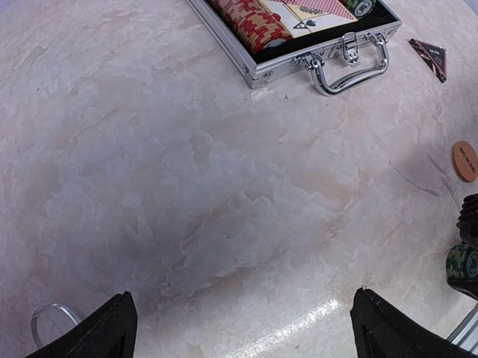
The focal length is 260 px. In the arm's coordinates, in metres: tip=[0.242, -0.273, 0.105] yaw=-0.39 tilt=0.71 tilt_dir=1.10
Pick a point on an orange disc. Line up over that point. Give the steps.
Orange disc: pixel (465, 159)
Going straight down, the gripper lands at: (233, 279)
Error right in the image ≈ 0.263 m
Error up in the image ≈ 0.099 m
Image right, in the arm's axes = (cos(yaw), sin(yaw)) = (cos(-0.39), sin(-0.39)) = (0.925, -0.380)
Image up, in the arm's axes = (-sin(yaw), cos(yaw)) = (0.380, 0.925)
Move = error right × image right + error up × image up = 0.263 × (0.925, -0.380) + 0.099 × (0.380, 0.925) = (0.281, -0.008) m
Goal = tip + move = (0.242, -0.273) + (0.281, -0.008) = (0.523, -0.281) m
Length of the move = √(0.281² + (-0.008)²) = 0.281 m
Already lined up (within 0.02 m)? 0.281 ≥ 0.02, so no
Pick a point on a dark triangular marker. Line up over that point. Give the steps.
Dark triangular marker: pixel (434, 55)
Going straight down, the gripper lands at: (233, 279)
Error right in the image ≈ 0.258 m
Error up in the image ≈ 0.238 m
Image right, in the arm's axes = (cos(yaw), sin(yaw)) = (cos(-0.39), sin(-0.39)) = (0.925, -0.380)
Image up, in the arm's axes = (-sin(yaw), cos(yaw)) = (0.380, 0.925)
Move = error right × image right + error up × image up = 0.258 × (0.925, -0.380) + 0.238 × (0.380, 0.925) = (0.329, 0.122) m
Goal = tip + move = (0.242, -0.273) + (0.329, 0.122) = (0.571, -0.151) m
Length of the move = √(0.329² + 0.122²) = 0.351 m
Already lined up (within 0.02 m)? 0.351 ≥ 0.02, so no
